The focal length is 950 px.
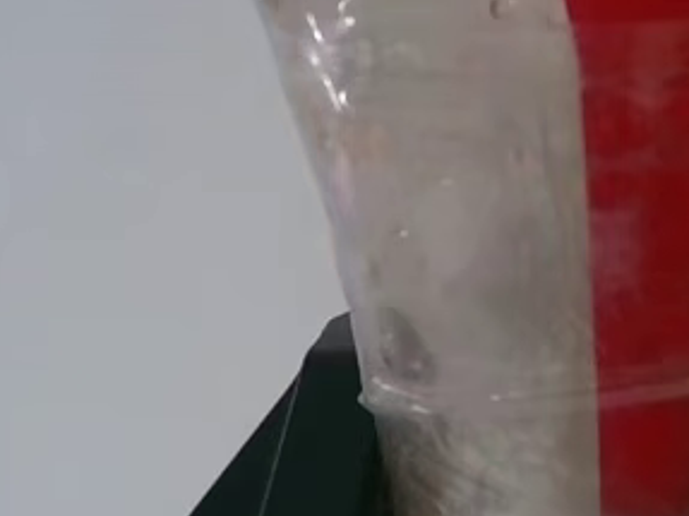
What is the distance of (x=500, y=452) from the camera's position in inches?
2.45

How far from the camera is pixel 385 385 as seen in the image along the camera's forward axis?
0.07 meters

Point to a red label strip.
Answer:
[678,207]

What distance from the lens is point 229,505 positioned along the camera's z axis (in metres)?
0.07

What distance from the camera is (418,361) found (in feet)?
0.20

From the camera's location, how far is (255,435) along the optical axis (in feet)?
0.24
